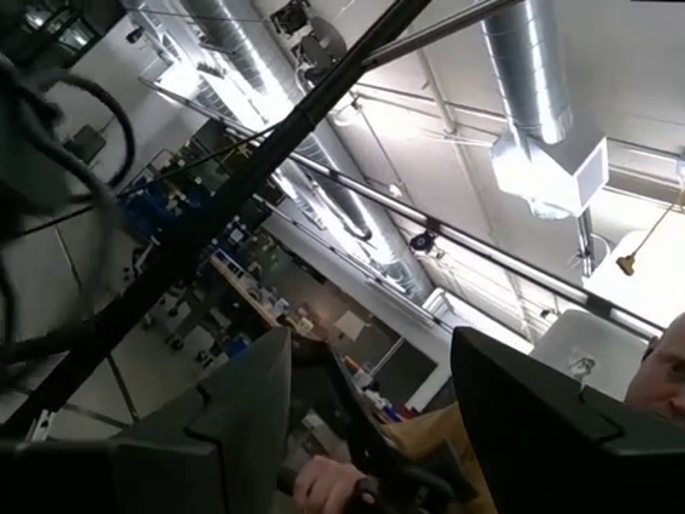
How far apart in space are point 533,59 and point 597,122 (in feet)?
2.853

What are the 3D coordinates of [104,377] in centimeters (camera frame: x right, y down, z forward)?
(-167.5, 84.9, 317.0)

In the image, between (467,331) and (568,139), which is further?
(568,139)

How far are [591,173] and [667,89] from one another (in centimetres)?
50.3

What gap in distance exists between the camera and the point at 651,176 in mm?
2754

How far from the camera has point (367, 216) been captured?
559.2cm

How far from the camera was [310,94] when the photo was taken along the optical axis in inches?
28.26

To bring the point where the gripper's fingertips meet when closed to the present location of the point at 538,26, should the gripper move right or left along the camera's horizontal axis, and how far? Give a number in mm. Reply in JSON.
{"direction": "right", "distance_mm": 840}

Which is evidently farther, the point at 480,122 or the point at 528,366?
the point at 480,122

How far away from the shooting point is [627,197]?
300.2 centimetres

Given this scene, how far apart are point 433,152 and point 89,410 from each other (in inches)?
128.52

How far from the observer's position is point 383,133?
4.424 m

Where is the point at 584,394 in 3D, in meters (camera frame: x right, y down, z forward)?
(0.037, 0.021, 0.072)

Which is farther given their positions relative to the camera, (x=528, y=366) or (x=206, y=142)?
(x=206, y=142)

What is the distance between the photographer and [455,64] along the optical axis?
10.239 feet

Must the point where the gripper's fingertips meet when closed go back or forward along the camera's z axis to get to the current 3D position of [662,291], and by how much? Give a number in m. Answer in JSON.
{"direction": "forward", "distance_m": 2.241}

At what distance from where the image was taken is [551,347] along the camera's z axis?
277.1 centimetres

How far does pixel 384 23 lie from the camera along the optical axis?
734 mm

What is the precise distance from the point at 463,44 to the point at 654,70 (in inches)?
42.91

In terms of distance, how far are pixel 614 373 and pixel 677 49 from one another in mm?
1604

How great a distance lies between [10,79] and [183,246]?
507 millimetres

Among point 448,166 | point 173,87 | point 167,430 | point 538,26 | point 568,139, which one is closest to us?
point 167,430

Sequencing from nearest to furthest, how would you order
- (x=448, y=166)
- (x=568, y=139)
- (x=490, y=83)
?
(x=568, y=139), (x=490, y=83), (x=448, y=166)

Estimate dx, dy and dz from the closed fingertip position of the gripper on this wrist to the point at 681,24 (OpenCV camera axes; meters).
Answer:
(1.445, -1.014, 1.915)

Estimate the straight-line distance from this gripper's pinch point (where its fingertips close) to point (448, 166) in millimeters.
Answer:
4173

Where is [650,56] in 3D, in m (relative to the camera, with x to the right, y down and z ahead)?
(1.450, -0.947, 2.223)

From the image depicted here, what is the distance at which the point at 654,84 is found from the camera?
232.1 cm
